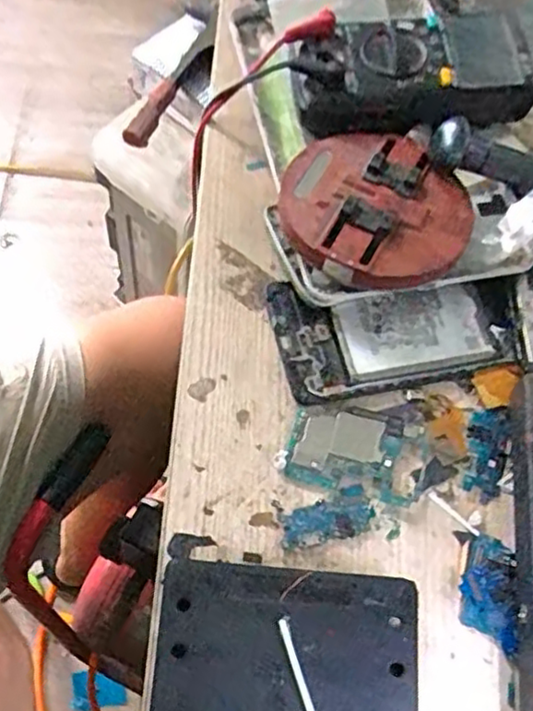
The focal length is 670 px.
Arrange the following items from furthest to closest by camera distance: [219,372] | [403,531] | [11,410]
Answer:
[11,410], [219,372], [403,531]

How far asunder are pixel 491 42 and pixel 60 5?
59.01 inches

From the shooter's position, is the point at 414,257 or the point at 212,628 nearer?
the point at 212,628

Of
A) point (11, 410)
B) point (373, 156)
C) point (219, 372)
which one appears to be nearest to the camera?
point (219, 372)

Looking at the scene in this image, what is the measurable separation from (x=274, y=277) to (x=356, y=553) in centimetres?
15.5

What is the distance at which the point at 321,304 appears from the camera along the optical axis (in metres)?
0.367

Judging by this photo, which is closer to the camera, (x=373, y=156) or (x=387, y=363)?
(x=387, y=363)

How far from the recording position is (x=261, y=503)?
1.016ft

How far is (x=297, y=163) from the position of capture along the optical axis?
15.49 inches

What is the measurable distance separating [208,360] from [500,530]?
166mm

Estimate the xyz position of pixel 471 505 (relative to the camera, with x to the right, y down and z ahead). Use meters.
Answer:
(0.099, 0.074, 0.320)

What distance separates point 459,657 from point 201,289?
22.7 cm

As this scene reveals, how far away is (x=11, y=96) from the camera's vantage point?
61.20 inches

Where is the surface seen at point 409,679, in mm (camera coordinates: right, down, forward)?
(60, 133, 256)

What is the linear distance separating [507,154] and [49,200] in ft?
3.727

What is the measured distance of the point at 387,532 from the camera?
12.13 inches

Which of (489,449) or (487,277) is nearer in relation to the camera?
(489,449)

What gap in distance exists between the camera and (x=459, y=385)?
353 mm

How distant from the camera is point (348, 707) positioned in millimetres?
245

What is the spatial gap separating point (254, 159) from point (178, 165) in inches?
22.23

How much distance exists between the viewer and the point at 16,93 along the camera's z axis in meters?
1.553

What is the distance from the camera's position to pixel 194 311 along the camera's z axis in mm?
368

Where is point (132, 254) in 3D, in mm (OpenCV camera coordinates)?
(-206, -139, 1096)
